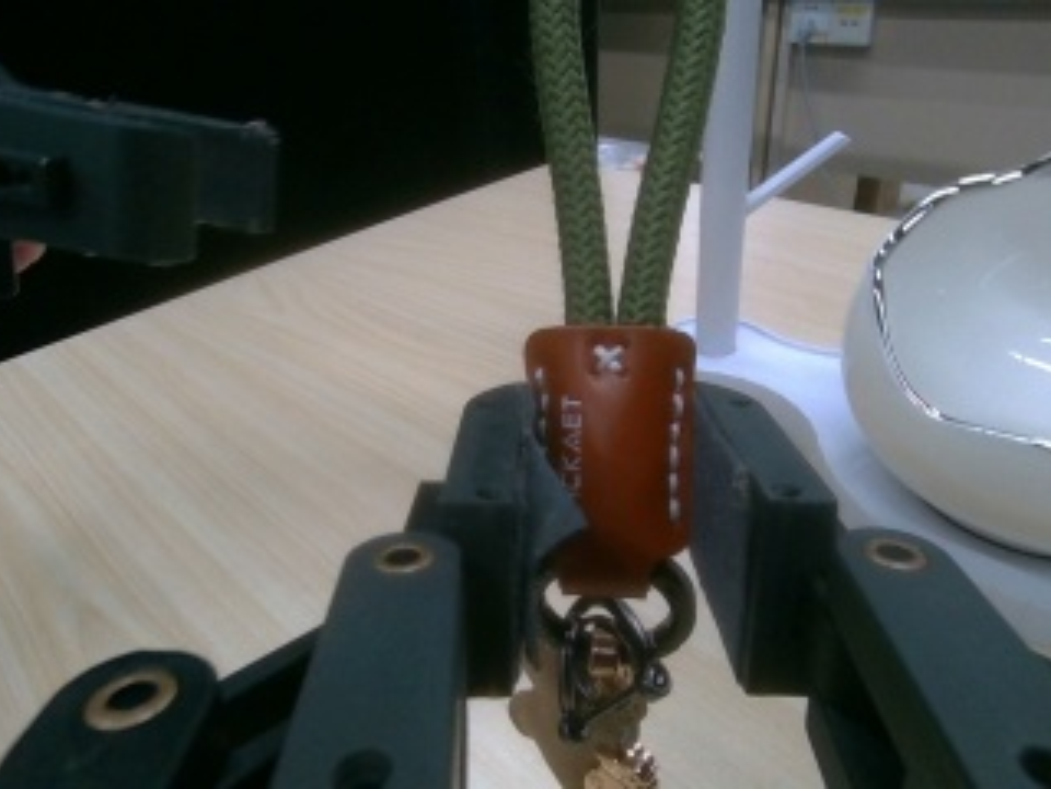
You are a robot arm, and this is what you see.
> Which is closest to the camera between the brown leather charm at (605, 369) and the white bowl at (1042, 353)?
the brown leather charm
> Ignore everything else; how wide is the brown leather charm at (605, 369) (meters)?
0.017 meters
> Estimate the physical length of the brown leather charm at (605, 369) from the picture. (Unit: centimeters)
3.3 centimeters
